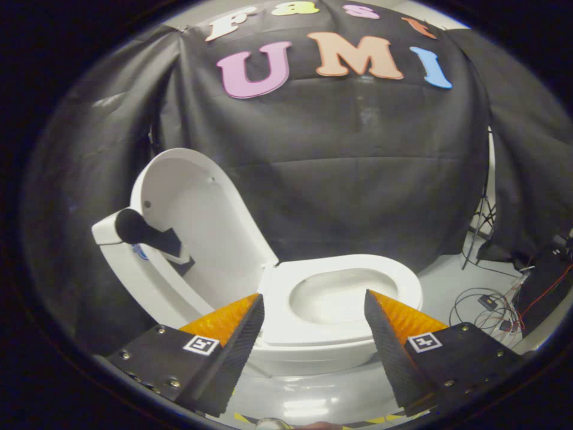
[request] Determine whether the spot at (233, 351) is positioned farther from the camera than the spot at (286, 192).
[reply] No
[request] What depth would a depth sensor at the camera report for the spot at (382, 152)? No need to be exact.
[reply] 26 inches
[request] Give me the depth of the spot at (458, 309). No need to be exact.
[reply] 21 inches
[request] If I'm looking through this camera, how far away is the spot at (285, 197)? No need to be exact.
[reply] 31 inches
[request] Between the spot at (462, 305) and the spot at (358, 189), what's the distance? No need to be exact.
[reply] 33 inches
